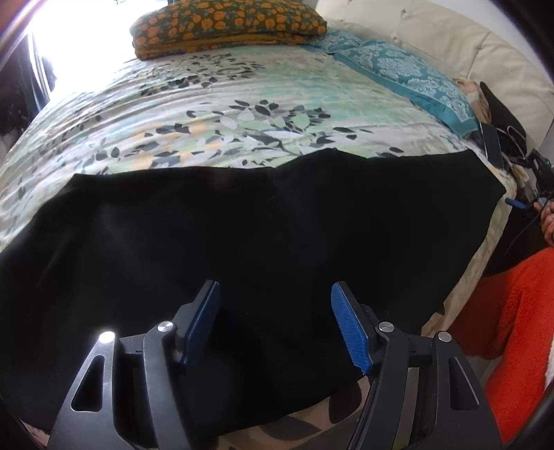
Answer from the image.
When you look at this photo, can you tell me which of the two, the leaf-print cover at <221, 103> or the spot at pixel <379, 280>, is positioned farther away from the camera that took it? Return JSON.
Answer: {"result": "leaf-print cover at <221, 103>"}
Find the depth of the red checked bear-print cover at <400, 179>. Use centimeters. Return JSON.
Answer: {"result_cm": null}
